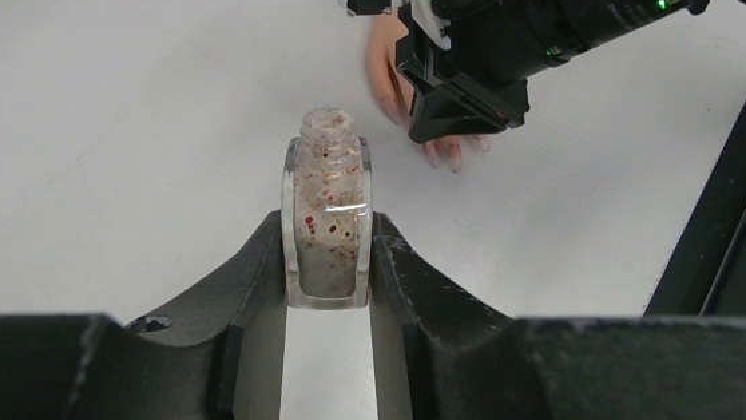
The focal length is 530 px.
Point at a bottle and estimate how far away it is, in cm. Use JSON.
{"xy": [328, 169], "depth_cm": 11.8}
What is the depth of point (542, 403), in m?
0.04
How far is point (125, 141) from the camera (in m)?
0.47
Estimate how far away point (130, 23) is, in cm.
53.8
